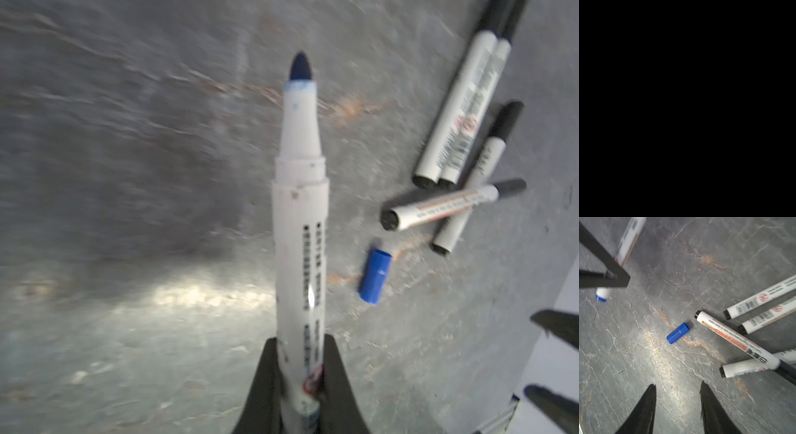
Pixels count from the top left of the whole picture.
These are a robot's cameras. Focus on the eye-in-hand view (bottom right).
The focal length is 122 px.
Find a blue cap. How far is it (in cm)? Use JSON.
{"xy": [678, 333], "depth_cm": 17.2}
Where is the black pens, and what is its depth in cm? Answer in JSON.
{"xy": [737, 339], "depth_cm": 14.1}
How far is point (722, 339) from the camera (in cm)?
16.5
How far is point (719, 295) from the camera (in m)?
0.167
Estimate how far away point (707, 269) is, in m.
0.173
